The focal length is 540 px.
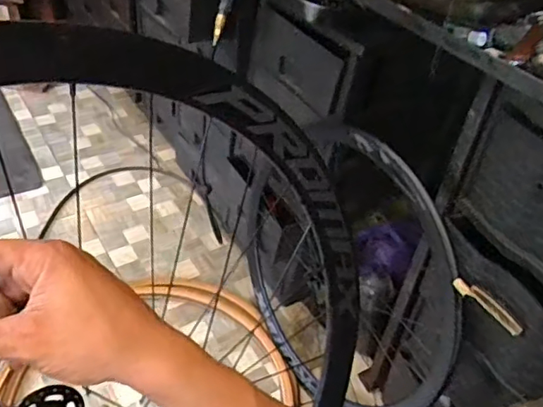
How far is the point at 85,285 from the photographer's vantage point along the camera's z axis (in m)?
0.317

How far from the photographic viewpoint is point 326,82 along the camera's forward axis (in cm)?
112.5

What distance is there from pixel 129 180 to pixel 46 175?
0.267 m

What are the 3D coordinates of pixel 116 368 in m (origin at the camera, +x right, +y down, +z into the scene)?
(-0.089, 0.094, 0.314)

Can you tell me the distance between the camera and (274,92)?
1278 mm

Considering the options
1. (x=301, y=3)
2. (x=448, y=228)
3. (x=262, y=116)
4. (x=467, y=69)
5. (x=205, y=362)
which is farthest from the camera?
(x=301, y=3)

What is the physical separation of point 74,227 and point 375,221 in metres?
0.892

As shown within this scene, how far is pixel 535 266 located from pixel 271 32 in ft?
2.480

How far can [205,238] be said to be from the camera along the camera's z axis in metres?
1.690

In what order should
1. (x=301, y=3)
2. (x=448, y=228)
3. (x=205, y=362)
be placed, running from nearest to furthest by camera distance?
(x=205, y=362)
(x=448, y=228)
(x=301, y=3)

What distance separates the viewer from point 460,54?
0.810m

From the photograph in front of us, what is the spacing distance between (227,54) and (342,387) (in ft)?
3.106

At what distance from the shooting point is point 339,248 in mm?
550

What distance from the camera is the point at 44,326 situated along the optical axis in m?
0.308

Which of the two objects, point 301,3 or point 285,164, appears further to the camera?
point 301,3

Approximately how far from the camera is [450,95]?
2.875 feet

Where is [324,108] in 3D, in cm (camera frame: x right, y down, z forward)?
(11.6, -20.8, 116.4)

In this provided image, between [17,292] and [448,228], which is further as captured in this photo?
[448,228]

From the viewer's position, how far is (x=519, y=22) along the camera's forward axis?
871 mm

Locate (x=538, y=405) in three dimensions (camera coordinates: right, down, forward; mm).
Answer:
(366, 276, 764)

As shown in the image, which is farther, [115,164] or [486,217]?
[115,164]

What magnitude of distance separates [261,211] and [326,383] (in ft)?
2.605

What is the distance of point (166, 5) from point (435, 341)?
101.5cm
